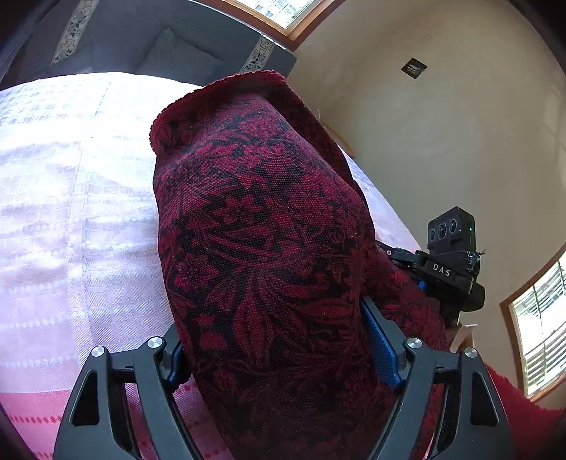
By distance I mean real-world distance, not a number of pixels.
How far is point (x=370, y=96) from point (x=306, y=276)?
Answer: 77.6 inches
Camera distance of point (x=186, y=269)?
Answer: 3.1 inches
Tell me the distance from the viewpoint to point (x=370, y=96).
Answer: 56.9 inches
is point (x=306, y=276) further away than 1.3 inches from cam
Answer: yes
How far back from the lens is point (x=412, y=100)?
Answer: 48.6 inches
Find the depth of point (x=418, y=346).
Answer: 2.6 inches
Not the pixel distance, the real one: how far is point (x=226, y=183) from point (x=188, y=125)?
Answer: 2.3 inches
